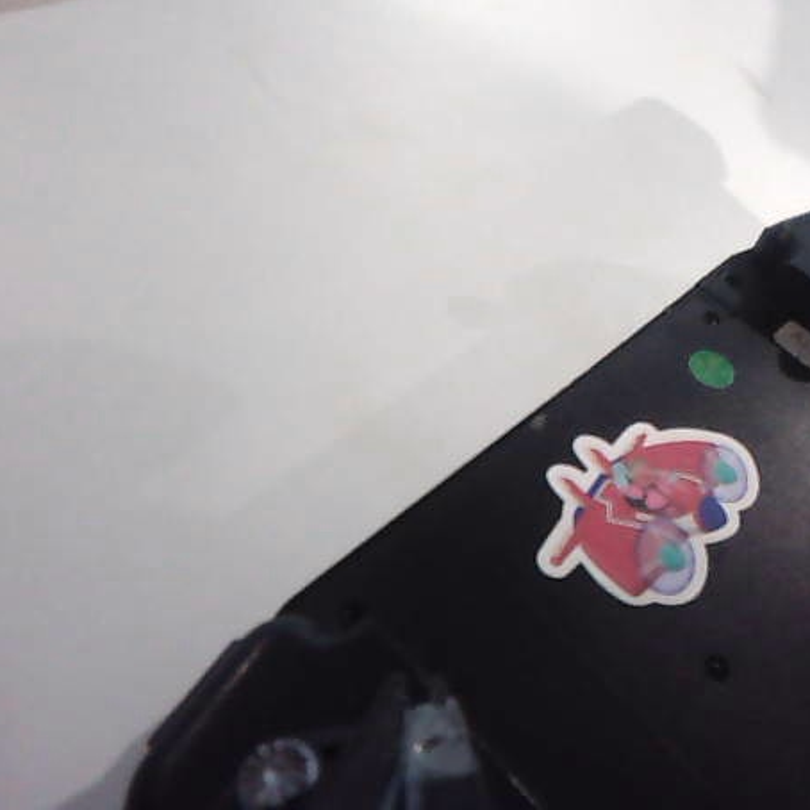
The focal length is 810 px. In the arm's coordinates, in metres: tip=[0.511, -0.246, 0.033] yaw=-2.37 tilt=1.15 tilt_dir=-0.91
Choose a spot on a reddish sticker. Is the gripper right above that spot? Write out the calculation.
Reddish sticker: at (652, 496)
Spot straight below the gripper: (356, 792)
Error right in the picture ~ 0.047 m
Error up in the picture ~ 0.049 m
Picture right, in the arm's axes = (cos(yaw), sin(yaw)) = (cos(-2.37), sin(-2.37)) = (-0.717, -0.697)
Picture up, in the arm's axes = (-sin(yaw), cos(yaw)) = (0.697, -0.717)
Move = error right * picture right + error up * picture up = 0.047 * (-0.717, -0.697) + 0.049 * (0.697, -0.717) = (0.000, -0.068) m
Goal = tip + move = (0.511, -0.246) + (0.000, -0.068) = (0.511, -0.314) m
Distance to move = sqrt(0.000**2 + (-0.068)**2) = 0.068 m
Lined up (within 0.02 m)? 0.068 >= 0.02, so no
